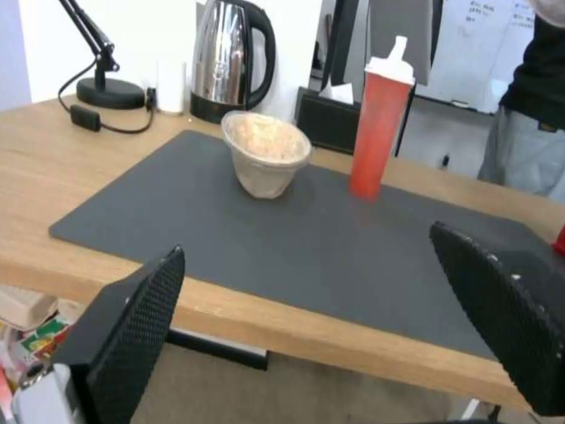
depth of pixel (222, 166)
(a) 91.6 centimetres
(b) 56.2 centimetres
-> b
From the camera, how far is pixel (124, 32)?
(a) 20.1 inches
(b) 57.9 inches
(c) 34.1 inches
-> c
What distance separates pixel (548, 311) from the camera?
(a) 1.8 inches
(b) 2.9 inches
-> b
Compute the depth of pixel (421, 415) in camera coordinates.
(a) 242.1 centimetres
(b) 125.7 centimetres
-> b
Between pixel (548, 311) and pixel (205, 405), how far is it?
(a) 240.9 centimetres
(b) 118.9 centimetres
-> b
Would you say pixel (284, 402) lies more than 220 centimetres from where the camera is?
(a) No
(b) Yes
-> a
